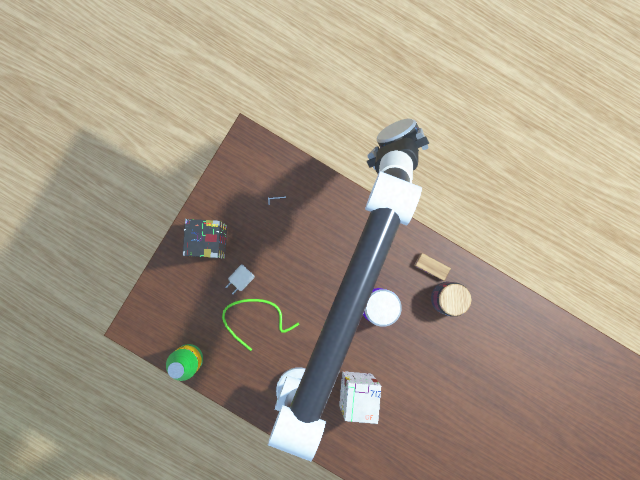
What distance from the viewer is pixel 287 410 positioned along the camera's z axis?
160.6cm

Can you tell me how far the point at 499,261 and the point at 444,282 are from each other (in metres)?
0.827

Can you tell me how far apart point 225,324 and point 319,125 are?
945mm

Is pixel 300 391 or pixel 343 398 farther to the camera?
pixel 343 398

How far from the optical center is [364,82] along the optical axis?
2.814 metres

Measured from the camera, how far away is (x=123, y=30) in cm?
279.6

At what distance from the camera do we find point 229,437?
2.776 metres

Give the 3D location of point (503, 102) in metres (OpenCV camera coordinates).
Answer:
(0.530, -0.397, 2.826)

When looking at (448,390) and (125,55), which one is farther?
(125,55)

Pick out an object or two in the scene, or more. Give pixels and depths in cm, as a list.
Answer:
- box (204, 238): 182.6 cm

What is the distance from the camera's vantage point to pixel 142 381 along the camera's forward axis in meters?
2.772

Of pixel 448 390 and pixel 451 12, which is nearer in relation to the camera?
pixel 448 390

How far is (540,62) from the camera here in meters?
2.832

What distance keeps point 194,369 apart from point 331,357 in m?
0.385

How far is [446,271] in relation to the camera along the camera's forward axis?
2028 mm

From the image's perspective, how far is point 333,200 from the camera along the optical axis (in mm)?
2051

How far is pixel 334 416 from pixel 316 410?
0.446 metres

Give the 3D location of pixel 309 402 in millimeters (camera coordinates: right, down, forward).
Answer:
(-17, 266, 1601)
